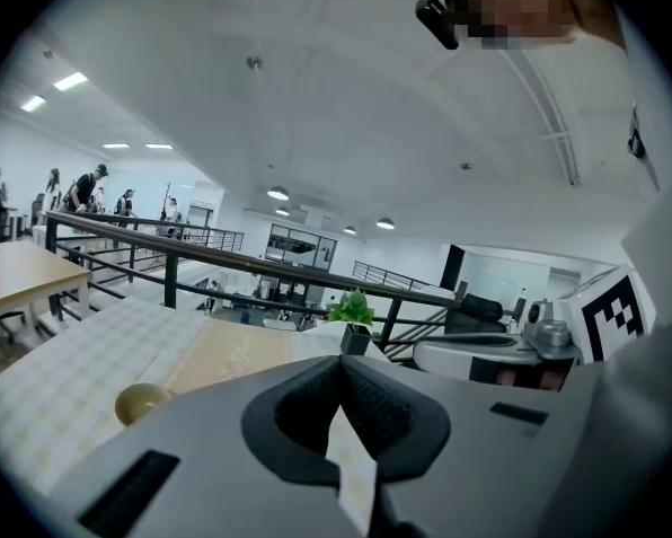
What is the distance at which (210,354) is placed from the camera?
16.07 inches

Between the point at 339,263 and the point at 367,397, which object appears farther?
the point at 339,263

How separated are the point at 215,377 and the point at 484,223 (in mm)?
4345

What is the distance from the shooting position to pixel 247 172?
4164 mm

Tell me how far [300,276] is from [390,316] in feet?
2.147

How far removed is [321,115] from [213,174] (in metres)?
2.817

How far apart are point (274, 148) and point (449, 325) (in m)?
4.527

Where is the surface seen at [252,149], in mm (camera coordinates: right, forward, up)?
(-1979, 3331, 2829)

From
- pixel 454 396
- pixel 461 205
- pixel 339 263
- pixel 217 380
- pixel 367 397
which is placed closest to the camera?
pixel 454 396

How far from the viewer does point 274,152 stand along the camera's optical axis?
3.502 m

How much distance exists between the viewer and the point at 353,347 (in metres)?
0.628

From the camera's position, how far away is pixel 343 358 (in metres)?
0.101

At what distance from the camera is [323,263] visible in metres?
7.071

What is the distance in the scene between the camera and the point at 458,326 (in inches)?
45.97

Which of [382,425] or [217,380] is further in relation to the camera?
[217,380]

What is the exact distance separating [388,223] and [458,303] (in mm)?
3955

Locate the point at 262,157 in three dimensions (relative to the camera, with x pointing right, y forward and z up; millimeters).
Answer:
(-1847, 3660, 2804)

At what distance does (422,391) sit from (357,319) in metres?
0.532

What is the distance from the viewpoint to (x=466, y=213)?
125.24 inches

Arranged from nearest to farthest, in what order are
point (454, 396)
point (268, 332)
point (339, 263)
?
point (454, 396), point (268, 332), point (339, 263)

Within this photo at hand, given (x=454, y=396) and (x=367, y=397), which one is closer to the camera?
(x=454, y=396)

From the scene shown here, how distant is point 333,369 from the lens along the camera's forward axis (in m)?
0.096

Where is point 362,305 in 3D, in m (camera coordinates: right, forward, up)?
(0.092, 0.578, -0.125)
